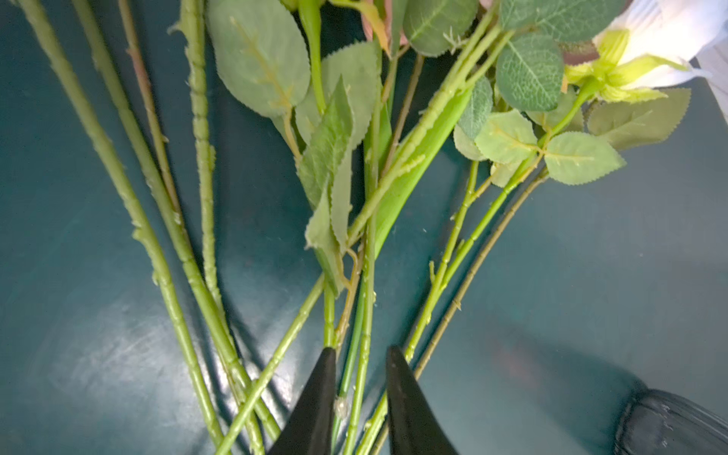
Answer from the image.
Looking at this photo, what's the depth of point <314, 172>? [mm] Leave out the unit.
95
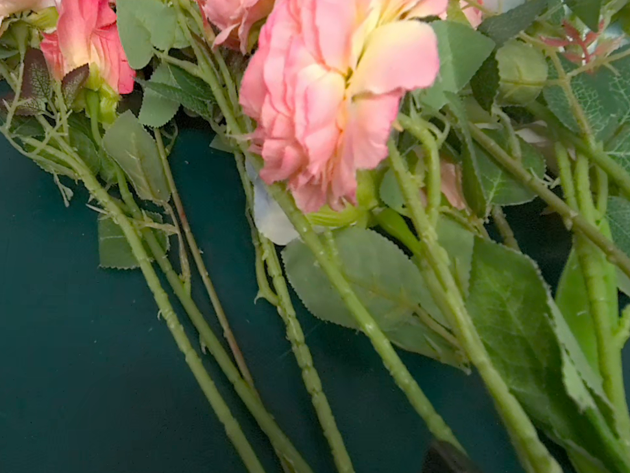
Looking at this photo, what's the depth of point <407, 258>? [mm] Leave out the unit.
184
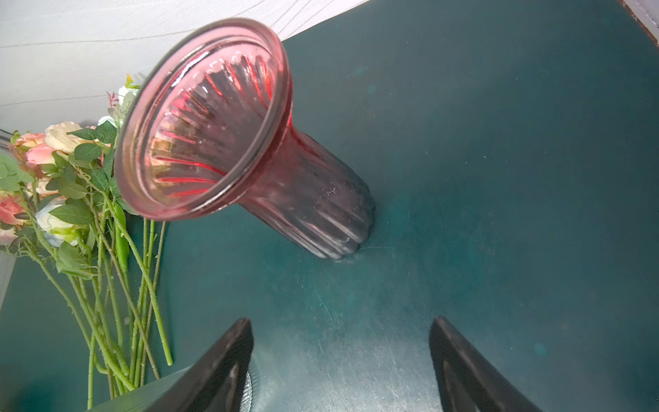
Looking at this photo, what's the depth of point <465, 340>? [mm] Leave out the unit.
81
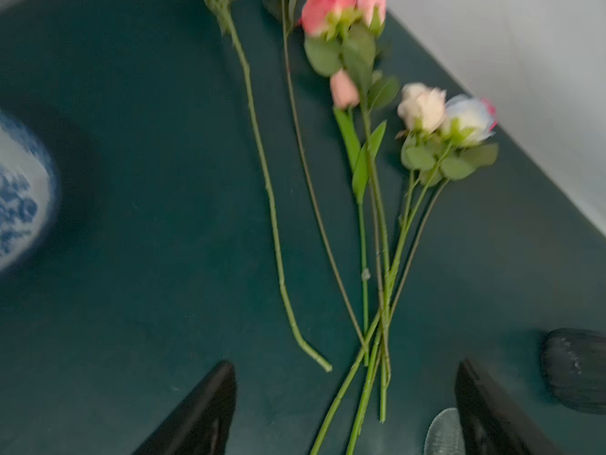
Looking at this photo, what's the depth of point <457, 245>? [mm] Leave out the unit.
401
